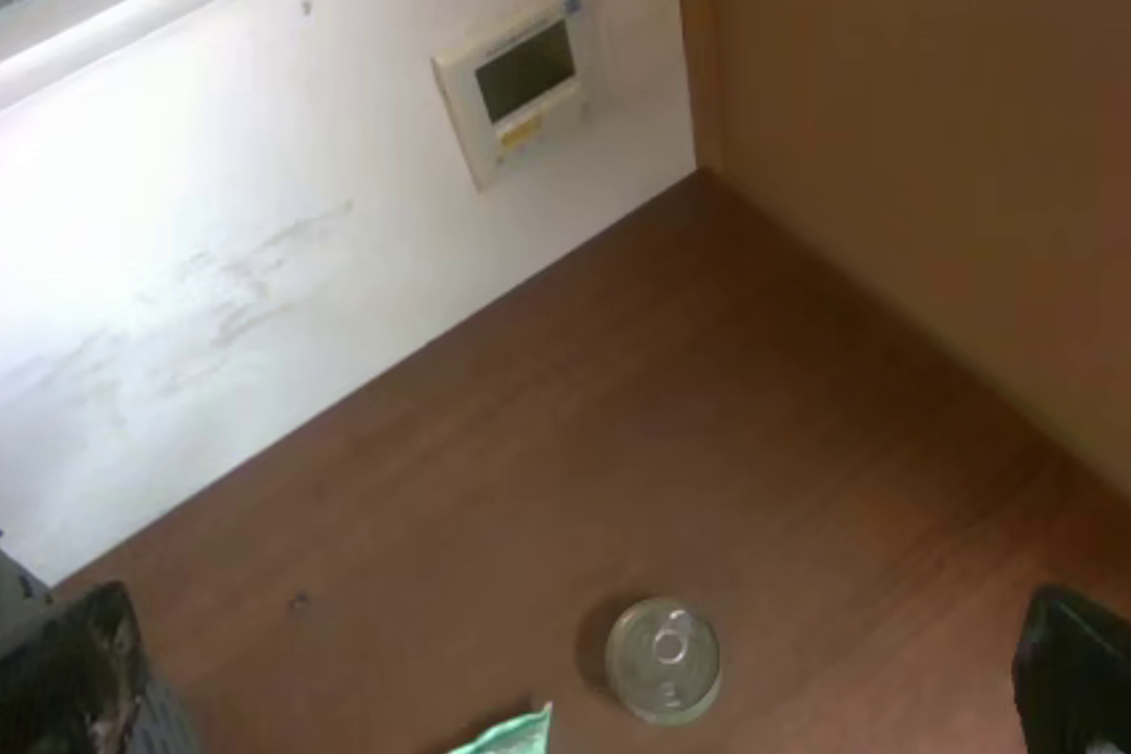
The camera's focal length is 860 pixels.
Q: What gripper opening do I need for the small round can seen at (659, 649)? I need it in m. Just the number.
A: 0.072
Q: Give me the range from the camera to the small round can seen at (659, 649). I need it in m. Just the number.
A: 0.564
